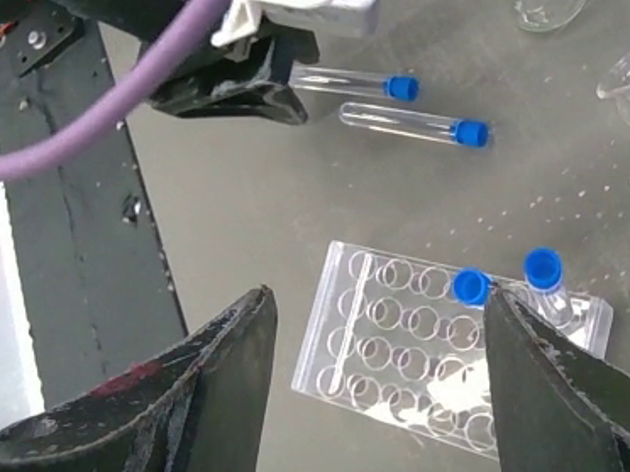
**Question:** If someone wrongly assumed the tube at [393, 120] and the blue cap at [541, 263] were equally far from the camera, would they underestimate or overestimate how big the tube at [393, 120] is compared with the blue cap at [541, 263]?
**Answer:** underestimate

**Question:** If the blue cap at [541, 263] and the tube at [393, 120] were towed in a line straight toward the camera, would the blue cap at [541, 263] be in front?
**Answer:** yes

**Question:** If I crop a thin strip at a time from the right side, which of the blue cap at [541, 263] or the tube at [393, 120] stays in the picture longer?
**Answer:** the tube

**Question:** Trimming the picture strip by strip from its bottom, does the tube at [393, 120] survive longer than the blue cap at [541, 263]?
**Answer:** yes

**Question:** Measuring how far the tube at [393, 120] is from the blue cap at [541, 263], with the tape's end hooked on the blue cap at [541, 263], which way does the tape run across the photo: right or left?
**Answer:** left

